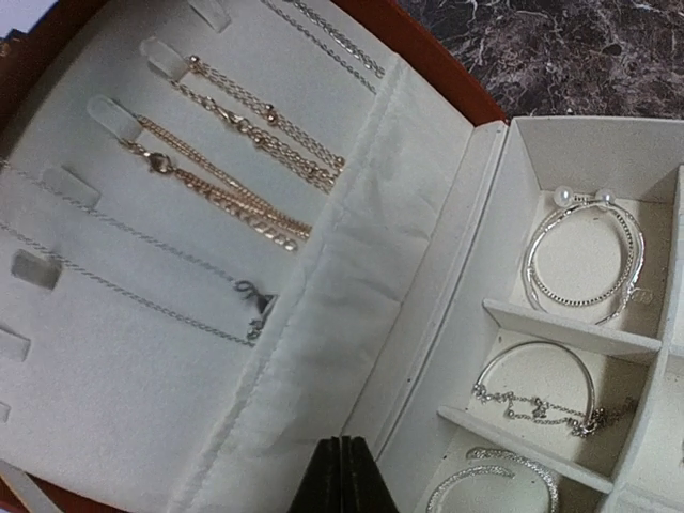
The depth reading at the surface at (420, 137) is 6 in.
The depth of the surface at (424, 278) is 6 in.
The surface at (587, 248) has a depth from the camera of 6 in.
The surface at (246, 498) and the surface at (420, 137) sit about 7 in from each other.
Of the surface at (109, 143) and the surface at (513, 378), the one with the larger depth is the surface at (513, 378).
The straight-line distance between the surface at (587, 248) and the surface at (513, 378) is 3 in.
